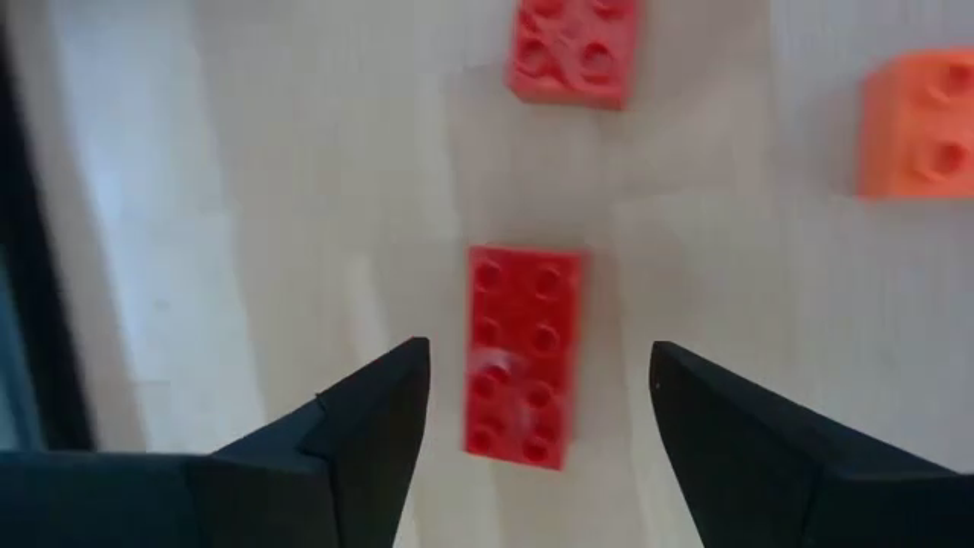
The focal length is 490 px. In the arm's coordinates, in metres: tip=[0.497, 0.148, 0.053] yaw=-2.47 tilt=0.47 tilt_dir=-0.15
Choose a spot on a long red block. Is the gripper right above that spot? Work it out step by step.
Long red block: pixel (522, 353)
Where the gripper would land: (559, 349)
Offset right in the picture ≈ -0.010 m
Offset up in the picture ≈ -0.001 m
Picture right, in the arm's axes = (cos(yaw), sin(yaw)) = (cos(-2.47), sin(-2.47)) = (-0.783, -0.622)
Picture up, in the arm's axes = (-sin(yaw), cos(yaw)) = (0.622, -0.783)
Move = offset right * picture right + offset up * picture up = -0.010 * (-0.783, -0.622) + (-0.001) * (0.622, -0.783) = (0.007, 0.007) m
Target = tip + move = (0.497, 0.148) + (0.007, 0.007) = (0.504, 0.155) m
Length of the move = sqrt(0.007^2 + 0.007^2) = 0.010 m
Lined up (within 0.02 m)? 0.010 < 0.02, so yes
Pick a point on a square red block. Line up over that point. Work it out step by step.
Square red block: pixel (574, 49)
Where the gripper would land: (559, 349)
Offset right in the picture ≈ 0.005 m
Offset up in the picture ≈ 0.077 m
Picture right, in the arm's axes = (cos(yaw), sin(yaw)) = (cos(-2.47), sin(-2.47)) = (-0.783, -0.622)
Picture up, in the arm's axes = (-sin(yaw), cos(yaw)) = (0.622, -0.783)
Move = offset right * picture right + offset up * picture up = 0.005 * (-0.783, -0.622) + 0.077 * (0.622, -0.783) = (0.044, -0.063) m
Target = tip + move = (0.497, 0.148) + (0.044, -0.063) = (0.541, 0.085) m
Length of the move = sqrt(0.044^2 + (-0.063)^2) = 0.077 m
Lined up before the move (within 0.02 m)? 0.077 >= 0.02, so no
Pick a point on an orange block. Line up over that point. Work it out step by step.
Orange block: pixel (918, 124)
Where the gripper would land: (559, 349)
Offset right in the picture ≈ 0.079 m
Offset up in the picture ≈ 0.053 m
Picture right, in the arm's axes = (cos(yaw), sin(yaw)) = (cos(-2.47), sin(-2.47)) = (-0.783, -0.622)
Picture up, in the arm's axes = (-sin(yaw), cos(yaw)) = (0.622, -0.783)
Move = offset right * picture right + offset up * picture up = 0.079 * (-0.783, -0.622) + 0.053 * (0.622, -0.783) = (-0.029, -0.091) m
Target = tip + move = (0.497, 0.148) + (-0.029, -0.091) = (0.468, 0.057) m
Length of the move = sqrt((-0.029)^2 + (-0.091)^2) = 0.096 m
Lined up before the move (within 0.02 m)? 0.096 >= 0.02, so no
